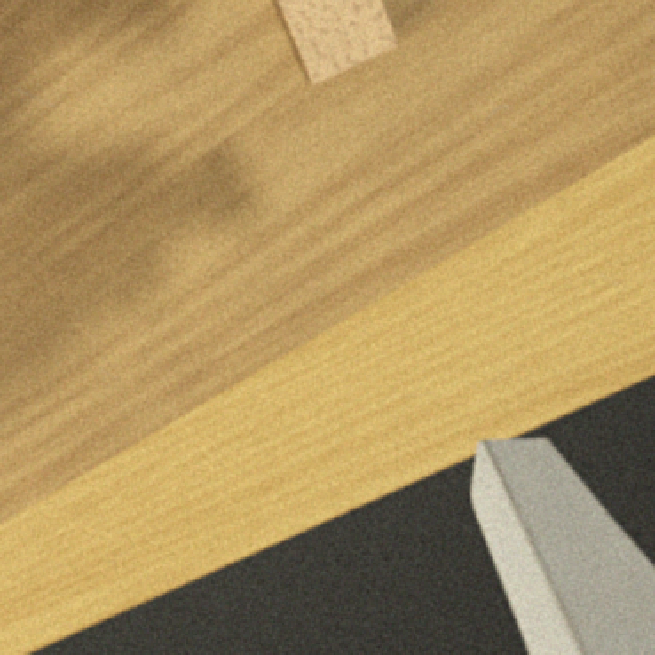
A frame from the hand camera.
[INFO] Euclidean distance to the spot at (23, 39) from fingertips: 337 millimetres
